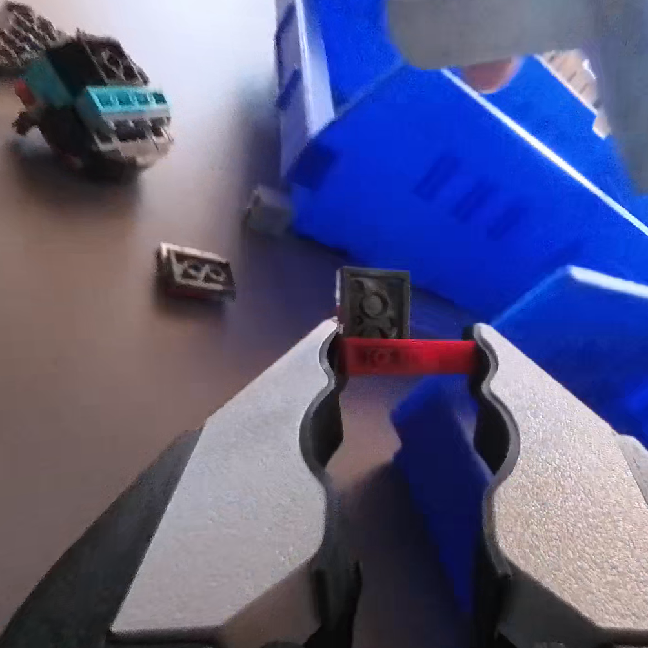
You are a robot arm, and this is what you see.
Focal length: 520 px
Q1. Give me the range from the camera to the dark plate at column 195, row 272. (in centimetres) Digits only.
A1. 20.8

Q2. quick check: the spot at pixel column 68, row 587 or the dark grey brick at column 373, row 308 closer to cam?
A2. spot at pixel column 68, row 587

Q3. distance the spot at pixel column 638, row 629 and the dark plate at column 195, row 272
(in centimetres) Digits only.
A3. 18.3

